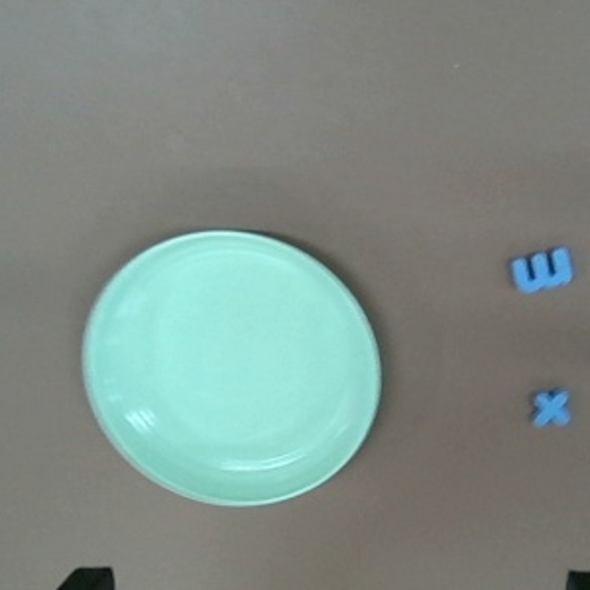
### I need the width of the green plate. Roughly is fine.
Approx. 0.20 m.

